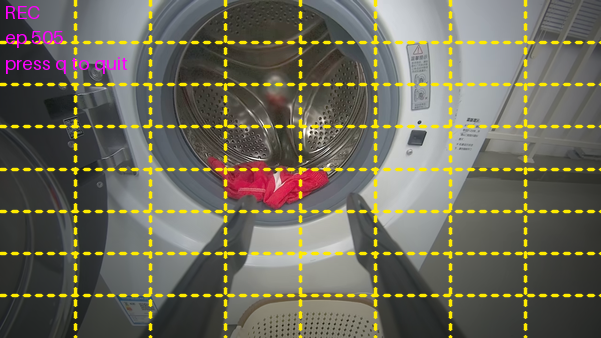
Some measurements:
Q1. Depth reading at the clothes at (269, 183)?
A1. 410 mm

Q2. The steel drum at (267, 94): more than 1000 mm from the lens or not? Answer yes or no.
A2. no

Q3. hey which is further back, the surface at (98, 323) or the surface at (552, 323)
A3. the surface at (552, 323)

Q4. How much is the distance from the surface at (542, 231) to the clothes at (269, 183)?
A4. 1237 mm

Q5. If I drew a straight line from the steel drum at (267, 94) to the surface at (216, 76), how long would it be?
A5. 142 mm

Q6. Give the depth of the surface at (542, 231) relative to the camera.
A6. 939 mm

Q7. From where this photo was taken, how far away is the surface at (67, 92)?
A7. 216 mm

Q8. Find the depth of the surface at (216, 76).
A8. 598 mm

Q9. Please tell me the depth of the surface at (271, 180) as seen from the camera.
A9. 416 mm

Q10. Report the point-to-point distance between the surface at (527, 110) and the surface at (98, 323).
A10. 2122 mm

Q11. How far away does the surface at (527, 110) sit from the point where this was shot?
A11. 1292 mm

